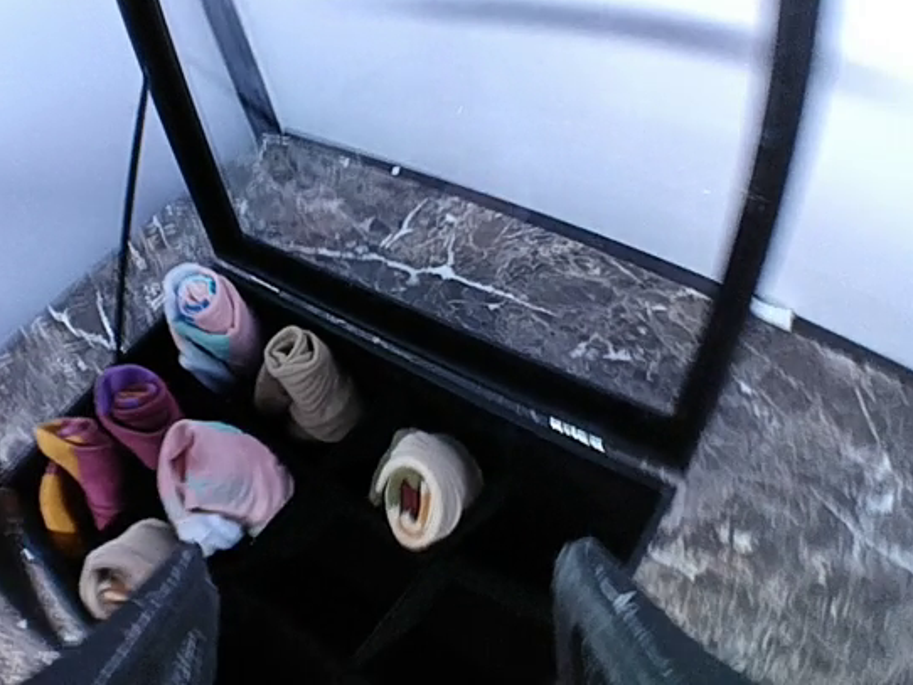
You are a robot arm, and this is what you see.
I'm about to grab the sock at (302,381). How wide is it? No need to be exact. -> around 5 centimetres
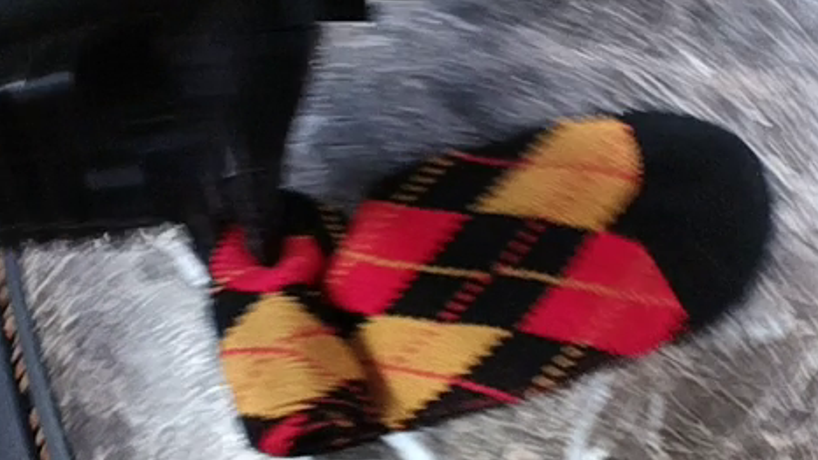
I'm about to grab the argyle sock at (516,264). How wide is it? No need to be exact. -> around 7 centimetres
